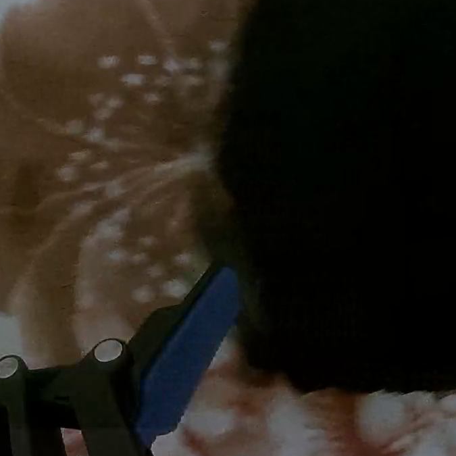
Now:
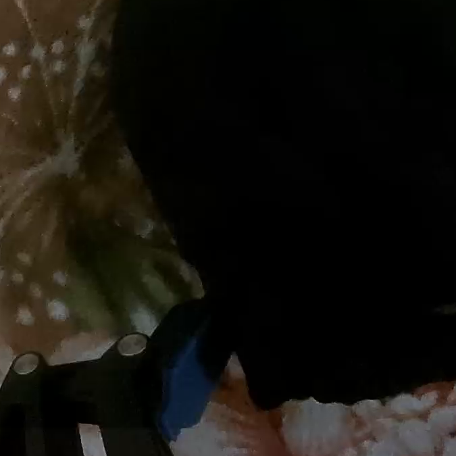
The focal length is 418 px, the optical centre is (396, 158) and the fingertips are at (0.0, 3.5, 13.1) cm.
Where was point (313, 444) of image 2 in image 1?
[378, 430]
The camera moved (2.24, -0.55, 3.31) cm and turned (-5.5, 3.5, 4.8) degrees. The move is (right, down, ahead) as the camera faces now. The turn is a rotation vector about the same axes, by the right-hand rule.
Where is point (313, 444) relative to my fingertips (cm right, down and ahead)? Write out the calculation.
In image 1: (378, 430)
Lens distortion: too large to triangulate
Depth by eye ≈ 12.0 cm
Right of the camera ≈ -2.9 cm
Down from the camera ≈ 10.1 cm
From the fingertips = (right, down, depth) − fingertips = (-2.9, 10.1, 12.0) − (0.0, 3.5, 13.1) = (-2.9, 6.6, -1.1) cm
Is that point where the fingertips would close? no
